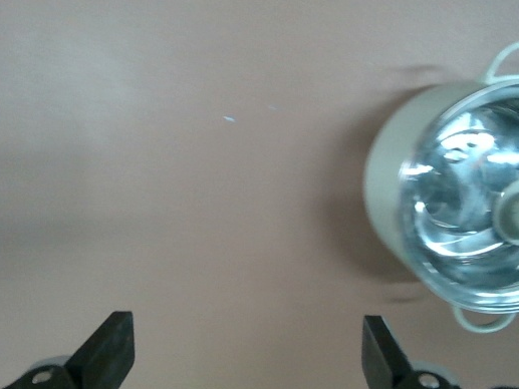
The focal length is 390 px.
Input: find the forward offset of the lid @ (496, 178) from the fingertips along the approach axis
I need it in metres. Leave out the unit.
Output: 0.235
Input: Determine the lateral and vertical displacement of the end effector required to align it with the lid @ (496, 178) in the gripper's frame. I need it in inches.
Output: 9.3 to the right; 2.0 up
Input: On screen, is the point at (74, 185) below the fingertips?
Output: no
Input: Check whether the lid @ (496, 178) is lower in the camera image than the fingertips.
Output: no
